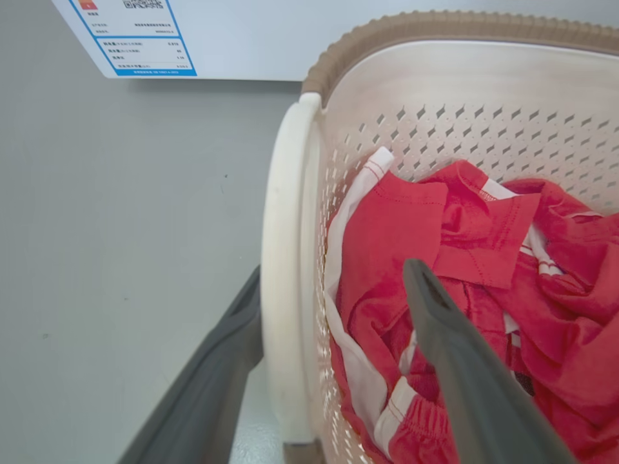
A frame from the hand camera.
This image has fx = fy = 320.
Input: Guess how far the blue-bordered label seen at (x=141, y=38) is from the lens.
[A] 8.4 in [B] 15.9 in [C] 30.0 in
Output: [A]
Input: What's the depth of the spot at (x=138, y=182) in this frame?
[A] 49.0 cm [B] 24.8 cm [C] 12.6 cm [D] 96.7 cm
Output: [B]
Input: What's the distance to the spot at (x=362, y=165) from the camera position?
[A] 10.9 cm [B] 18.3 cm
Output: [B]
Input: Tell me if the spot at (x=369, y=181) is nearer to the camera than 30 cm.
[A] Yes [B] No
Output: [A]
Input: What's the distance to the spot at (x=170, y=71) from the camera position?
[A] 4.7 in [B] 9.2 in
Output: [B]
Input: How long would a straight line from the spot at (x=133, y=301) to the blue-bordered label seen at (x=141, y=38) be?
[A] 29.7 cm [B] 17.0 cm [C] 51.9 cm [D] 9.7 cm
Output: [B]
